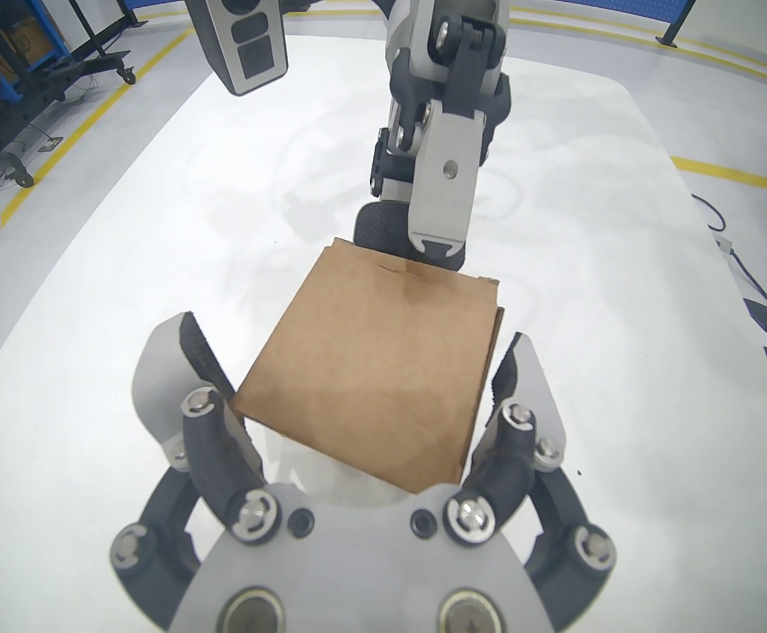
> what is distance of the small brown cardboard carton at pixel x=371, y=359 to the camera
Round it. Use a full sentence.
The z-distance from the camera to the small brown cardboard carton at pixel x=371, y=359 is 4 inches.
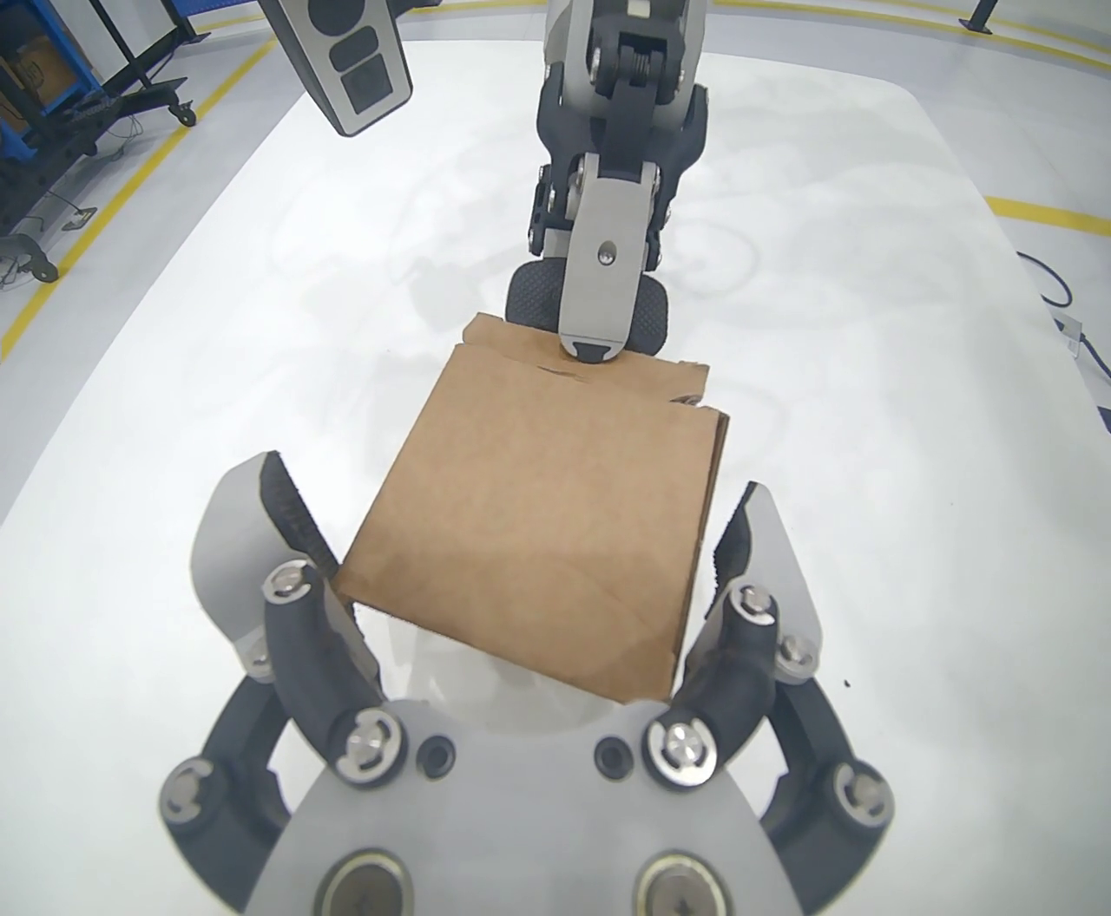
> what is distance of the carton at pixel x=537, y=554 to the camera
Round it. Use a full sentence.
The z-distance from the camera to the carton at pixel x=537, y=554 is 4 inches.
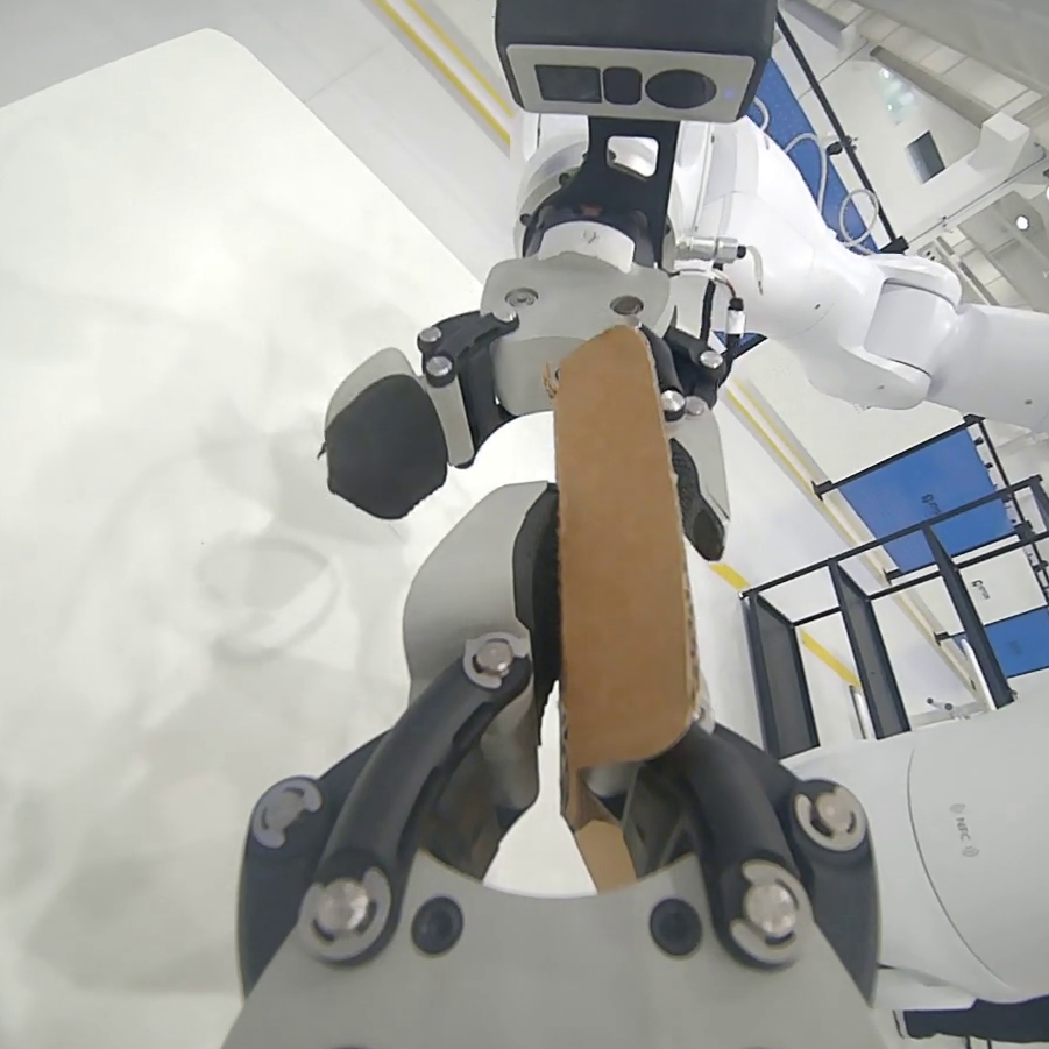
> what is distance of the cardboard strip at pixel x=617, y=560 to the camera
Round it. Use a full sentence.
The z-distance from the camera to the cardboard strip at pixel x=617, y=560 is 4 inches.
